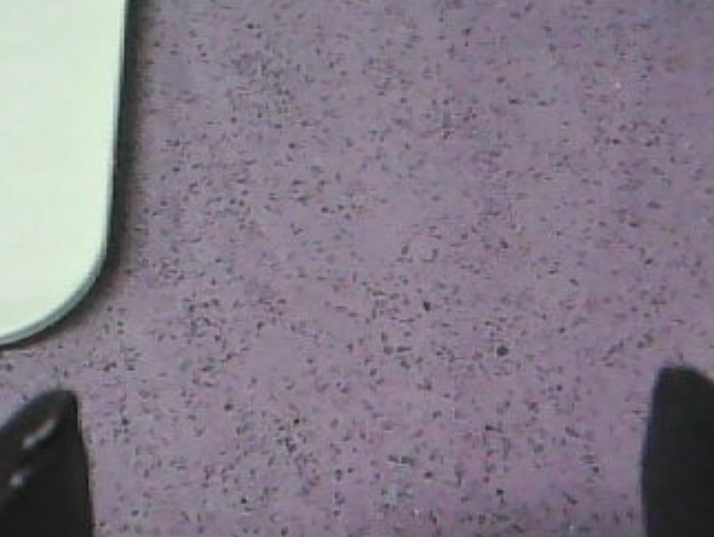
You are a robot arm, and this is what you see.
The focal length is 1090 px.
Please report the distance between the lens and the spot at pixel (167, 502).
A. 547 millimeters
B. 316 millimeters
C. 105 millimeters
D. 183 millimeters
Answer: B. 316 millimeters
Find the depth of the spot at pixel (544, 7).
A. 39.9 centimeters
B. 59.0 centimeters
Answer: A. 39.9 centimeters
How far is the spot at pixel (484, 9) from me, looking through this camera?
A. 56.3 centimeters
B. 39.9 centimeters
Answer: B. 39.9 centimeters
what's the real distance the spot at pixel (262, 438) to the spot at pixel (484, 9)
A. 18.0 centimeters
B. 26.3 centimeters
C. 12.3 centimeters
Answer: A. 18.0 centimeters
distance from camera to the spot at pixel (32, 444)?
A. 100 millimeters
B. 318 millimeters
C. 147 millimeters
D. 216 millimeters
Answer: A. 100 millimeters
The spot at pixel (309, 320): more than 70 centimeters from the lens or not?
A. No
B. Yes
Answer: A. No
